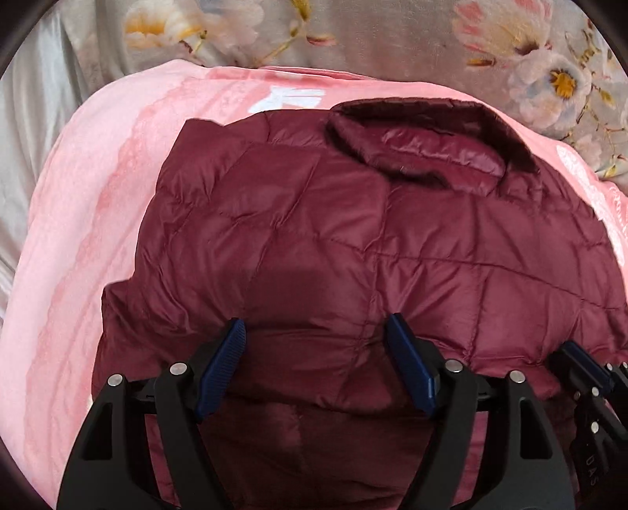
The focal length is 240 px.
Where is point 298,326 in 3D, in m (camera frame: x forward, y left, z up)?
(0.122, 0.008, -0.038)

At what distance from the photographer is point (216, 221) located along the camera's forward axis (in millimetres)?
156

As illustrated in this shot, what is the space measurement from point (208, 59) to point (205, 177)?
0.34 meters

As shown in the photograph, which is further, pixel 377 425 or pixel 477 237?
pixel 477 237

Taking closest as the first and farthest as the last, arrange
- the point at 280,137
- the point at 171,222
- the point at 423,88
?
1. the point at 171,222
2. the point at 280,137
3. the point at 423,88

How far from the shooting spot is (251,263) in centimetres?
14.1

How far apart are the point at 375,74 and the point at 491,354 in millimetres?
412

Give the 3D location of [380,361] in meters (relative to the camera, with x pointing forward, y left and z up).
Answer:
(0.112, -0.035, -0.056)

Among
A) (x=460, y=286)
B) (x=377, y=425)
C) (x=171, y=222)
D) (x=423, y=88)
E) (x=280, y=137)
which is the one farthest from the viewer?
(x=423, y=88)

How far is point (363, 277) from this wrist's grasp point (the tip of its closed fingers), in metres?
0.04

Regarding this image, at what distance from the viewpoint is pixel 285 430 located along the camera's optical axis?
0.325 feet

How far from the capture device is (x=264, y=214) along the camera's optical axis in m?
0.16

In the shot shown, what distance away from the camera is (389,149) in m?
0.20

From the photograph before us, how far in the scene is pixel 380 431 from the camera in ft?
0.31

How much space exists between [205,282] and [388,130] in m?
0.23

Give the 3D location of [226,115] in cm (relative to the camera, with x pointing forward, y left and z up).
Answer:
(25.7, 11.2, 17.6)

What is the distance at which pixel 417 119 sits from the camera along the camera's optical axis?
218 millimetres

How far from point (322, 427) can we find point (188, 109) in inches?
13.85

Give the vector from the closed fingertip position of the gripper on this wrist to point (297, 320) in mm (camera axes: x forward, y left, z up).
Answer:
(-7, 8, -1)

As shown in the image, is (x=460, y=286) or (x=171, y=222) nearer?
(x=460, y=286)

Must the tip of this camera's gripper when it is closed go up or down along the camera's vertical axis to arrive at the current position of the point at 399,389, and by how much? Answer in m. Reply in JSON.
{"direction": "down", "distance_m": 0.033}

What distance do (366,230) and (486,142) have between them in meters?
0.22

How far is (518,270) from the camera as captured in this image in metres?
0.13

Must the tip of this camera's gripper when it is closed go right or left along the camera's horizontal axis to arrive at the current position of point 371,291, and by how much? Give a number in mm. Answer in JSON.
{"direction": "right", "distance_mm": 32}

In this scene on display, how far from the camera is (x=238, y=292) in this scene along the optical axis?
0.13 meters

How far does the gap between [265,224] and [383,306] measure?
0.09 meters

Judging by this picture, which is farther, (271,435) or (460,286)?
(460,286)
